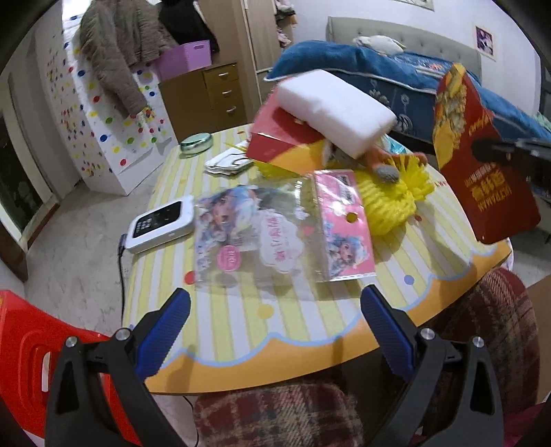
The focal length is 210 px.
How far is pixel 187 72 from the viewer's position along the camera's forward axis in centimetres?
102.2

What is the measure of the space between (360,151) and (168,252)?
212 mm

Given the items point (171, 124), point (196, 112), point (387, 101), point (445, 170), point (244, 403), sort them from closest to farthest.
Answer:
point (244, 403)
point (445, 170)
point (387, 101)
point (196, 112)
point (171, 124)

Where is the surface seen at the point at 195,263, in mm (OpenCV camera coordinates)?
(-69, 27, 173)

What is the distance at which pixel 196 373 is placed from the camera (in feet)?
0.40

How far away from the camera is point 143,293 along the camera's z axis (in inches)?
6.89

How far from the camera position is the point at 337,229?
0.507ft

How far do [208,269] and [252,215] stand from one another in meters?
0.06

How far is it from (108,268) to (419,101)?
1.38 metres

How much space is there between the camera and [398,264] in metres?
0.16

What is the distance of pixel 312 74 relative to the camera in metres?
0.17

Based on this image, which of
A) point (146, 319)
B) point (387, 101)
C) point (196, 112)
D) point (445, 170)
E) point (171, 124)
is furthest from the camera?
point (171, 124)

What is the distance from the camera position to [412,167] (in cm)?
18.3

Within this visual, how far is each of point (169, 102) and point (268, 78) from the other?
3.917 feet

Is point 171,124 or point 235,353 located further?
point 171,124

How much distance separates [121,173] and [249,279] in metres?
1.43

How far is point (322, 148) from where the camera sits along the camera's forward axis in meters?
0.18

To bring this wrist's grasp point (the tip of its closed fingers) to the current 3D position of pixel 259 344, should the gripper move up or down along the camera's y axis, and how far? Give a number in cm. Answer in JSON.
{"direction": "down", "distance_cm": 4.5}

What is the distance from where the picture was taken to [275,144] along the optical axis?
0.17 metres

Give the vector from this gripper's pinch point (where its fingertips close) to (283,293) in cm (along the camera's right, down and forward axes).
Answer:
(0.7, 1.3, 3.1)

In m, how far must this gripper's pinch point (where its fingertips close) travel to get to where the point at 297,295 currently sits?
0.04

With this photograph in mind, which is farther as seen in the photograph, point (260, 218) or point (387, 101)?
point (387, 101)

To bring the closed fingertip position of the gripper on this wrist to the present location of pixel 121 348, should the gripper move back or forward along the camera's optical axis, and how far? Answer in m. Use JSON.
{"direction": "back", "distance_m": 0.077}

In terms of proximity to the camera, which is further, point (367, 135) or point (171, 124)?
point (171, 124)

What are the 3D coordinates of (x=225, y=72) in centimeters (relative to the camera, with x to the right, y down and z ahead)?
(-34.9, -112.1, 114.5)

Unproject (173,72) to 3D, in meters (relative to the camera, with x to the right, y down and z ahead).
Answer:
(-0.702, -1.114, 1.032)

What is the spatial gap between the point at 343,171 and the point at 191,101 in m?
1.47
